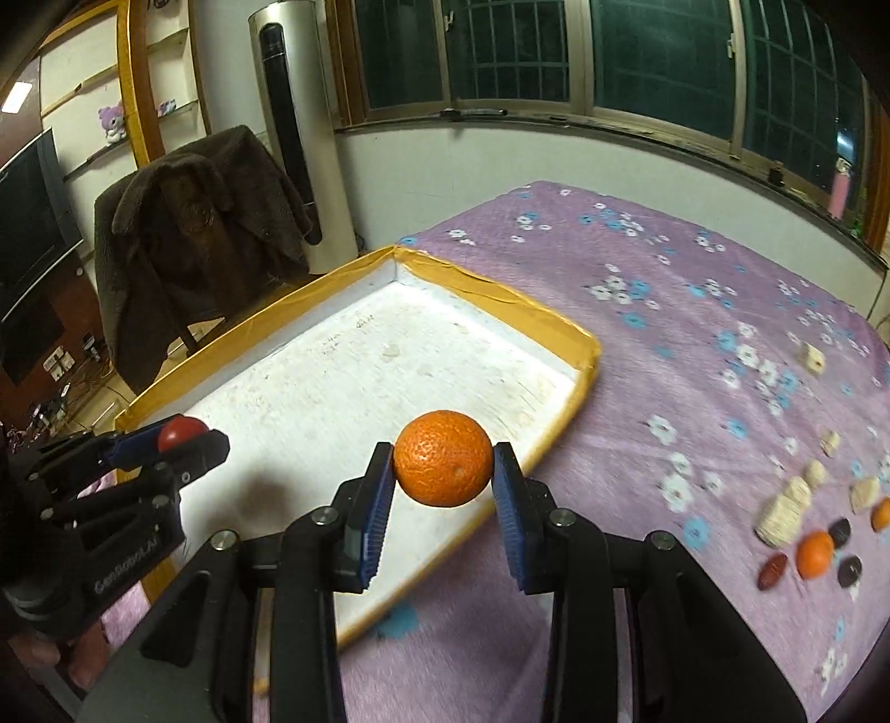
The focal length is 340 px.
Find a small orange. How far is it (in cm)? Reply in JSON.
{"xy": [443, 457], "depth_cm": 10.5}
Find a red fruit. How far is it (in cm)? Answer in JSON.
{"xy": [181, 427], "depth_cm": 13.6}
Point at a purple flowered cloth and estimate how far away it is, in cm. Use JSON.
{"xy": [696, 420], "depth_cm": 19.2}
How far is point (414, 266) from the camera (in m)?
0.302
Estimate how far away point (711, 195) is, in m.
0.749
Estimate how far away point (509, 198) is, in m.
0.513
